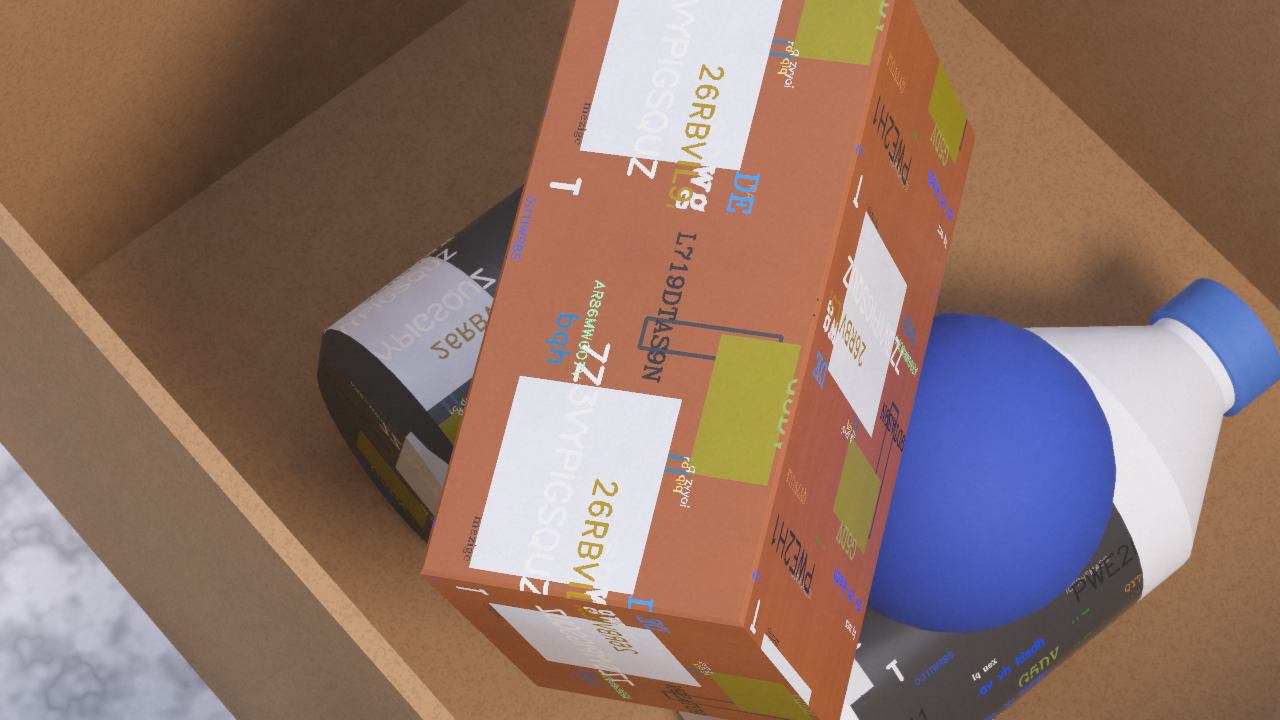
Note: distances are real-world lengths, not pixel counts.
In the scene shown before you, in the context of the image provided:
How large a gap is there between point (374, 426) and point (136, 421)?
0.12 meters

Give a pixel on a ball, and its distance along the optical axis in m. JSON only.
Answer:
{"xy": [993, 481], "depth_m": 0.773}

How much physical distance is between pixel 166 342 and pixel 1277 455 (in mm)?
267

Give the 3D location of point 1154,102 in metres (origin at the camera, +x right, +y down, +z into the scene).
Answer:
(0.122, -0.061, 0.919)

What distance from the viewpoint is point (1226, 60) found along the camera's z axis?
2.876 feet

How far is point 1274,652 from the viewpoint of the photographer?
895mm

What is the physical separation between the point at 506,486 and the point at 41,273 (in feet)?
0.36

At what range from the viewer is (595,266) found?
0.72 meters

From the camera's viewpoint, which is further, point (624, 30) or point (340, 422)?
point (340, 422)

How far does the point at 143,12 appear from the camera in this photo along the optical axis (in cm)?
87.4

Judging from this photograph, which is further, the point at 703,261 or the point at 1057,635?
the point at 1057,635

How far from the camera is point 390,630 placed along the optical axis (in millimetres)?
900

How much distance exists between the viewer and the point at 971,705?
2.762 feet

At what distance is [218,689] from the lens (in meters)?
0.89

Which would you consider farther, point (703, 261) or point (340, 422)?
point (340, 422)

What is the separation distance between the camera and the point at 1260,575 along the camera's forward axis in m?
0.90

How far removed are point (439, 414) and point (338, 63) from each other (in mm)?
137

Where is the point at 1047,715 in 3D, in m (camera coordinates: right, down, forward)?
(0.093, 0.082, 0.888)
